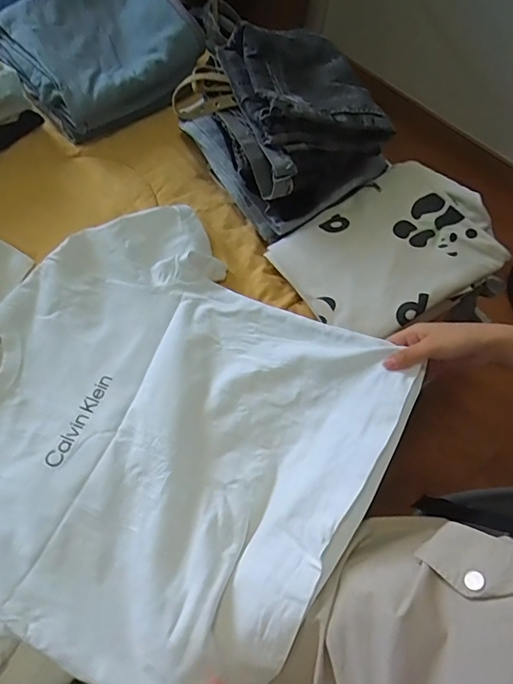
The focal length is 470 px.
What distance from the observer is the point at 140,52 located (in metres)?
0.765

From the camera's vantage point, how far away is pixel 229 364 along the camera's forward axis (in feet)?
1.983

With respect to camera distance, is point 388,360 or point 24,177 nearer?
point 388,360

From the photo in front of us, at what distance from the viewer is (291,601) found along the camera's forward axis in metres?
0.455

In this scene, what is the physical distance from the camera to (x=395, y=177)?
0.654m

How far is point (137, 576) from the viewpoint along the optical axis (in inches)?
19.42

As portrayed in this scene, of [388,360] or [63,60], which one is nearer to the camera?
[388,360]

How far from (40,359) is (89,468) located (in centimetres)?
16.3

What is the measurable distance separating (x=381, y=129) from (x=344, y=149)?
0.051 m

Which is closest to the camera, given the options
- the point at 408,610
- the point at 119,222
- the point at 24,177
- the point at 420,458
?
the point at 408,610

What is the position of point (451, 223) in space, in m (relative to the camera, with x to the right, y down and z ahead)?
(0.254, -0.155, 0.612)

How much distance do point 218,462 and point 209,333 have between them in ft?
0.539

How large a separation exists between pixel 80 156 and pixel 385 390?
598 mm

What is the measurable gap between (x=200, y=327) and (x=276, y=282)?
13.4 centimetres

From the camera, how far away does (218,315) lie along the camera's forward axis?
62.1 cm

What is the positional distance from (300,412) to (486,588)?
256 millimetres

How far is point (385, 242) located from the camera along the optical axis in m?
0.616

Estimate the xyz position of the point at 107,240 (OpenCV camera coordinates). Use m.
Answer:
(-0.206, -0.140, 0.647)

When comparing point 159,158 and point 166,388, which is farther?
point 159,158

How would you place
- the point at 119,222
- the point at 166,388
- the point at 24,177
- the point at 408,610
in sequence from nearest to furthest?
the point at 408,610
the point at 166,388
the point at 119,222
the point at 24,177

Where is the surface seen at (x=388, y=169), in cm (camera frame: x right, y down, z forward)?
(19.0, -24.8, 67.1)

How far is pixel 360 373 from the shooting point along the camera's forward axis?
0.544 m

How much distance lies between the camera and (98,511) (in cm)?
51.8
